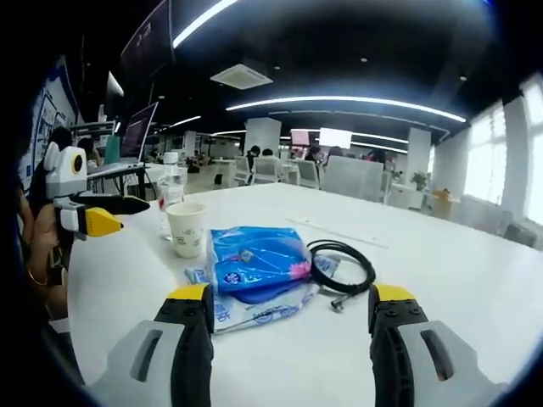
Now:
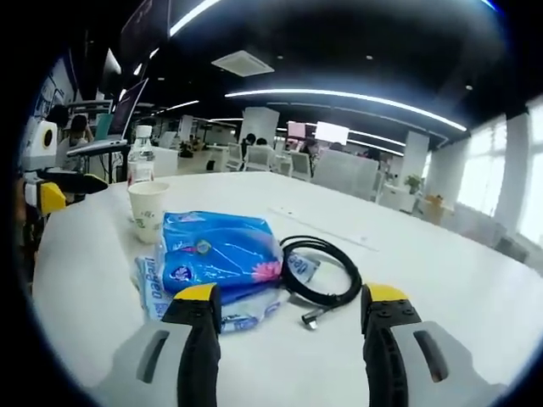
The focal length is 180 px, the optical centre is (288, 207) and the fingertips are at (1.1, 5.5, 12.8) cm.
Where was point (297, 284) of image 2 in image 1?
[324, 278]
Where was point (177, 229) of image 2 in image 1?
[224, 243]
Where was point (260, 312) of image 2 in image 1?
[297, 302]
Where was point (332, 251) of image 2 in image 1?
[348, 251]
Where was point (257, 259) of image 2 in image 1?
[290, 260]
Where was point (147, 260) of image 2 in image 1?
[196, 271]
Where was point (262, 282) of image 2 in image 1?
[296, 279]
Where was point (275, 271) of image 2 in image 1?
[306, 269]
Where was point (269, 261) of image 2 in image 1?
[300, 262]
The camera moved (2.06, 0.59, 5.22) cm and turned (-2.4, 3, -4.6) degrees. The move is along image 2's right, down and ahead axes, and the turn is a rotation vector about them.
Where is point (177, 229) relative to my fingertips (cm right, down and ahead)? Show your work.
In image 1: (224, 243)
Lens distortion: too large to triangulate
Depth by eye ≈ 16.3 cm
Right of the camera ≈ -11.7 cm
Down from the camera ≈ 2.3 cm
Offset = (right, down, depth) - fingertips = (-11.7, 2.3, 16.3) - (1.1, 5.5, 12.8) = (-12.8, -3.2, 3.5) cm
Between the fingers? no
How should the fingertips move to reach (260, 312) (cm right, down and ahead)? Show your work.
In image 1: (297, 302)
Lens distortion: too large to triangulate
Depth by eye ≈ 15.7 cm
Right of the camera ≈ -2.8 cm
Down from the camera ≈ 10.6 cm
Offset = (right, down, depth) - fingertips = (-2.8, 10.6, 15.7) - (1.1, 5.5, 12.8) = (-3.9, 5.1, 2.9) cm
Between the fingers? no
